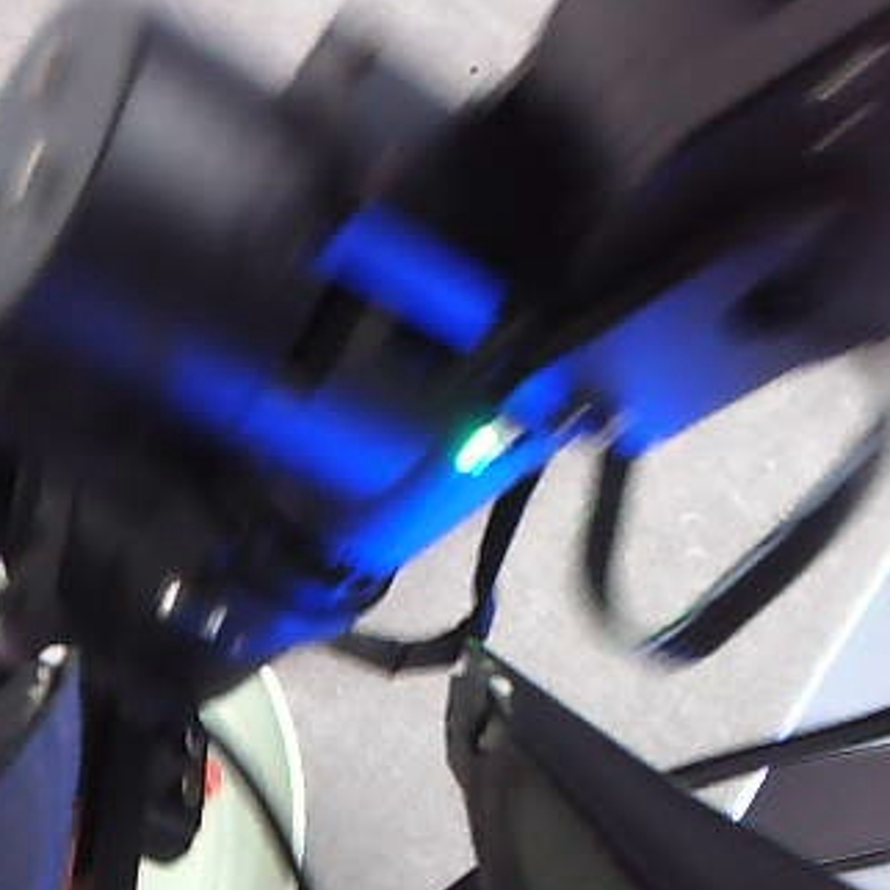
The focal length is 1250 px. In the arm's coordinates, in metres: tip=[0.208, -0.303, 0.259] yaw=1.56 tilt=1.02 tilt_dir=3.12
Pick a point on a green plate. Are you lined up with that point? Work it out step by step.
Green plate: pixel (255, 836)
Spot straight below the gripper: below the image
Error right in the image ≈ -0.003 m
Error up in the image ≈ 0.072 m
Image right, in the arm's axes = (cos(yaw), sin(yaw)) = (cos(1.56), sin(1.56)) = (0.011, 1.000)
Image up, in the arm's axes = (-sin(yaw), cos(yaw)) = (-1.000, 0.011)
Move = error right · image right + error up · image up = -0.003 · (0.011, 1.000) + 0.072 · (-1.000, 0.011) = (-0.072, -0.002) m
New position = tip + move = (0.208, -0.303) + (-0.072, -0.002) = (0.136, -0.305) m
Distance to move = √((-0.072)² + (-0.002)²) = 0.072 m
Lined up (within 0.02 m)? 0.072 ≥ 0.02, so no
